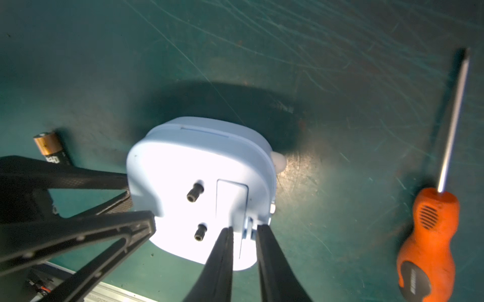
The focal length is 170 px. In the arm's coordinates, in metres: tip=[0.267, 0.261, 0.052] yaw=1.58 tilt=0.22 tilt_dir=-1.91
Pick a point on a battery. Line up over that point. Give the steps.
Battery: at (51, 147)
Going straight down, the gripper lands at: (252, 235)
Offset right in the image ≈ -0.188 m
Offset up in the image ≈ 0.020 m
Image right, in the arm's axes = (cos(yaw), sin(yaw)) = (cos(1.58), sin(1.58)) = (-0.009, 1.000)
Image up, in the arm's axes = (-sin(yaw), cos(yaw)) = (-1.000, -0.009)
Move = offset right × image right + offset up × image up = -0.188 × (-0.009, 1.000) + 0.020 × (-1.000, -0.009) = (-0.018, -0.188) m
New position = tip + move = (0.267, 0.261) + (-0.018, -0.188) = (0.249, 0.073) m
Length of the move = √((-0.018)² + (-0.188)²) = 0.189 m
Lined up before the move (within 0.02 m)? 0.189 ≥ 0.02, so no
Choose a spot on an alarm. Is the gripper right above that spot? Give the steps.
Alarm: at (199, 167)
Going straight down, the gripper lands at: (252, 235)
Offset right in the image ≈ -0.030 m
Offset up in the image ≈ 0.037 m
Image right, in the arm's axes = (cos(yaw), sin(yaw)) = (cos(1.58), sin(1.58)) = (-0.009, 1.000)
Image up, in the arm's axes = (-sin(yaw), cos(yaw)) = (-1.000, -0.009)
Move = offset right × image right + offset up × image up = -0.030 × (-0.009, 1.000) + 0.037 × (-1.000, -0.009) = (-0.037, -0.030) m
New position = tip + move = (0.267, 0.261) + (-0.037, -0.030) = (0.230, 0.231) m
Length of the move = √((-0.037)² + (-0.030)²) = 0.048 m
Lined up (within 0.02 m)? 0.048 ≥ 0.02, so no
